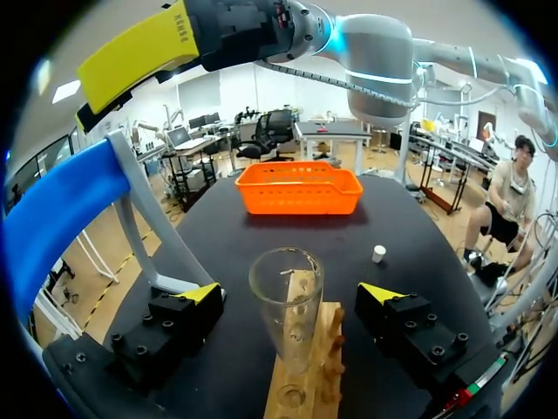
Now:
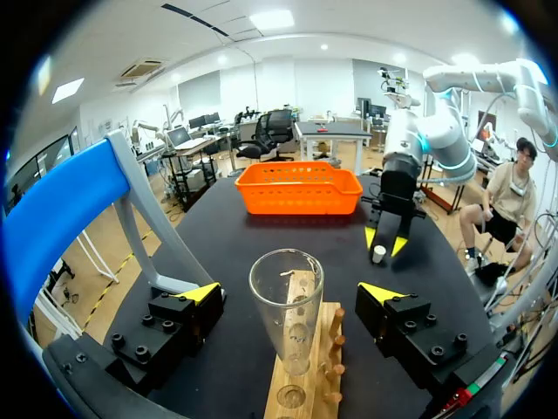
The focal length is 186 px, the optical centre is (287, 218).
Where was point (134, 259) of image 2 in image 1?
[134, 259]
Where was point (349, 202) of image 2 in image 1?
[349, 201]
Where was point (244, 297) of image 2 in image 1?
[244, 296]
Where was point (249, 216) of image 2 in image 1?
[249, 216]
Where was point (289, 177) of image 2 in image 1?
[288, 177]
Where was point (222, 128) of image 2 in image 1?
[222, 128]
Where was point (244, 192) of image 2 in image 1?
[244, 192]
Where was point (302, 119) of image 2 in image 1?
[302, 119]
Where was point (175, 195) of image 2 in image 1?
[175, 196]
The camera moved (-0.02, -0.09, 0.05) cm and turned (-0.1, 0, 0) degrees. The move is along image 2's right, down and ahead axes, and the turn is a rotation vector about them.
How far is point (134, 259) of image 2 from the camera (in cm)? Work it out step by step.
In image 1: (134, 259)
Lens distortion: too large to triangulate
Depth by eye ≈ 134.1 cm
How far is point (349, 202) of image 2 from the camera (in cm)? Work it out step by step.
In image 1: (349, 201)
Lens distortion: small
Corrected for the turn = (349, 201) rotated by (0.1, 0, 0) degrees = (349, 201)
Parallax in y = 201 − 202 = -1 px, too small to triangulate
Depth by eye ≈ 40.6 cm
